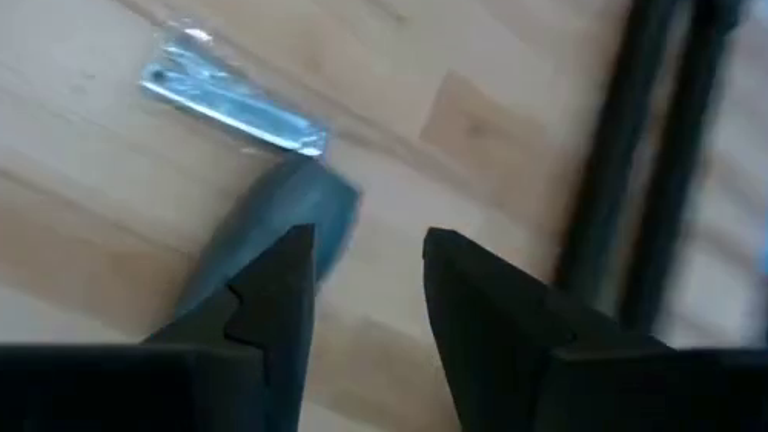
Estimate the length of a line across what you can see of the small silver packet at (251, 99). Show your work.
Actual size ≈ 7.8 cm
Opposite edges: (159, 53), (325, 137)
Size in the image = sqrt((325 - 159)^2 + (137 - 53)^2) = 186 px
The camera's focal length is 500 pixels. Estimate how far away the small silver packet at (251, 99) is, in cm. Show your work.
Distance = focal length * actual size / size in the image = 500 * 7.8 / 186 = 21.0 cm
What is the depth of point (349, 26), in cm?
24.1
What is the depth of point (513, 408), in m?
0.067
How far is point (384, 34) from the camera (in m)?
0.248
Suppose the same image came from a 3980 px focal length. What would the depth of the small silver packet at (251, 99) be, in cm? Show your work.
Distance = focal length * actual size / size in the image = 3980 * 7.8 / 186 = 166.9 cm
